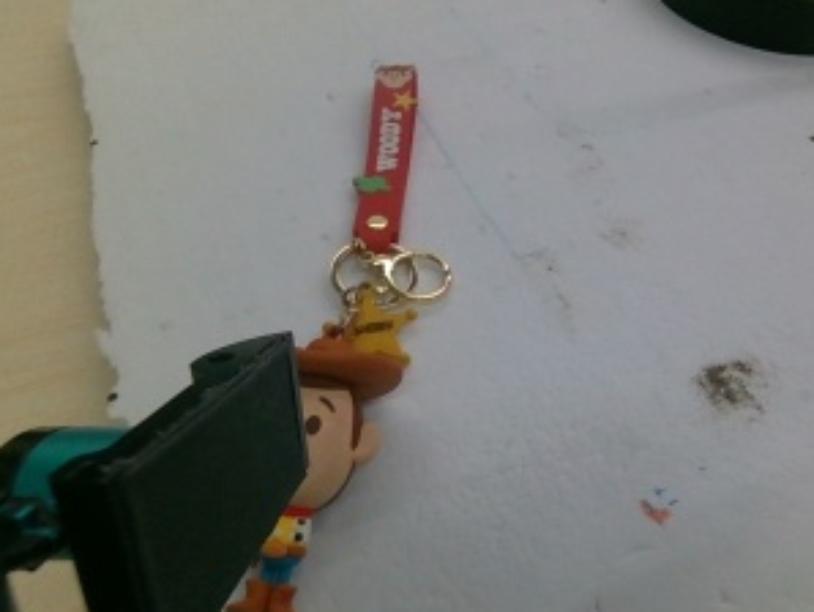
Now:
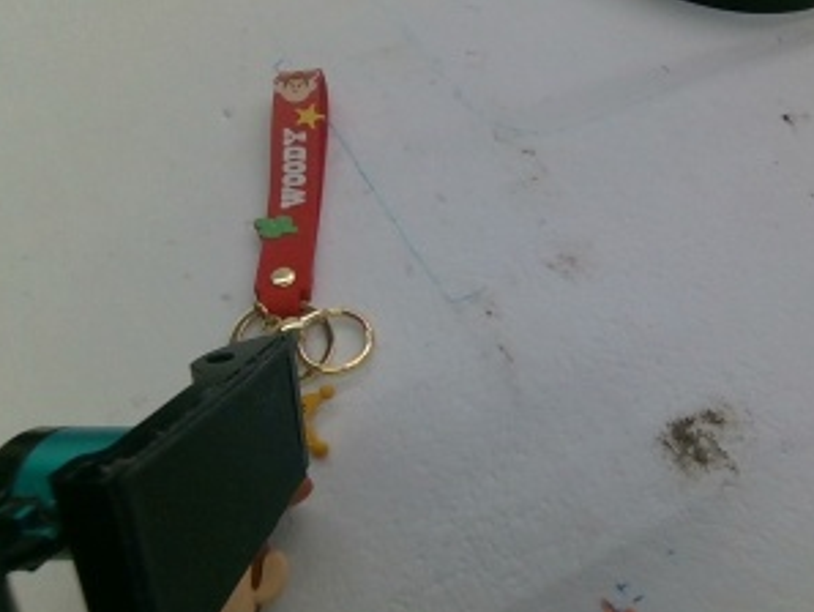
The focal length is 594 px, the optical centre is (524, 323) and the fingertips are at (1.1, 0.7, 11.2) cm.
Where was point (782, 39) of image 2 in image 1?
[812, 77]
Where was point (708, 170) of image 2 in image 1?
[743, 175]
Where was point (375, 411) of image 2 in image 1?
[450, 335]
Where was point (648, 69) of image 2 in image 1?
[693, 92]
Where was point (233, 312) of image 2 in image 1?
[331, 249]
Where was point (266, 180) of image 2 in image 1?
[365, 148]
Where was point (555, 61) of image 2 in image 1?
[612, 78]
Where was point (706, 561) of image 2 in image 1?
[733, 478]
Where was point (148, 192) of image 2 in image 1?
[263, 152]
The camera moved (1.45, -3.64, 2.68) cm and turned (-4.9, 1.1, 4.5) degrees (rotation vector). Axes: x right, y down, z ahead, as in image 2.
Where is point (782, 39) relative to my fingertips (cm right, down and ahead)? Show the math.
Match in image 1: (812, 77)
Lens distortion: small
With the camera's turn undone = (812, 77) rotated by (4.9, -1.1, -4.5) degrees = (787, -5)
Shift in y = -5 − 39 = -44 px
Pixels from centre = -5 − 323 = -328 px
Depth = (focal length × move down − pixels from centre × move ahead) / shift = (594 × (-3.64) − (-328) × 2.68) / (-44) = (-2162.16 − (-879.04)) / (-44) = -1283.12 / (-44) = 29.2 cm
Right of the camera ≈ 12.8 cm
Down from the camera ≈ -14.1 cm
From the fingertips = (right, down, depth) − fingertips = (12.8, -14.1, 29.2) − (1.1, 0.7, 11.2) = (11.7, -14.8, 18.0) cm
Between the fingers? no
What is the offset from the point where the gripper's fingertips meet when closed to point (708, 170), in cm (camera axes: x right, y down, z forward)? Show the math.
Match in image 1: (743, 175)
Lens distortion: small
With the camera's turn undone = (743, 175) rotated by (4.9, -1.1, -4.5) degrees = (721, 104)
Shift in y = 104 − 170 = -66 px
Pixels from centre = 104 − 323 = -219 px
Depth = (focal length × move down − pixels from centre × move ahead) / shift = (594 × (-3.64) − (-219) × 2.68) / (-66) = (-2162.16 − (-586.92)) / (-66) = -1575.24 / (-66) = 23.9 cm
Right of the camera = (x − centre x) × depth / focal length = (708 − 524) × 23.9 / 594 = 7.4 cm
Down from the camera = (y − centre y) × depth / focal length = (170 − 323) × 23.9 / 594 = -6.2 cm
From the fingertips = (right, down, depth) − fingertips = (7.4, -6.2, 23.9) − (1.1, 0.7, 11.2) = (6.3, -6.9, 12.7) cm
Between the fingers? no
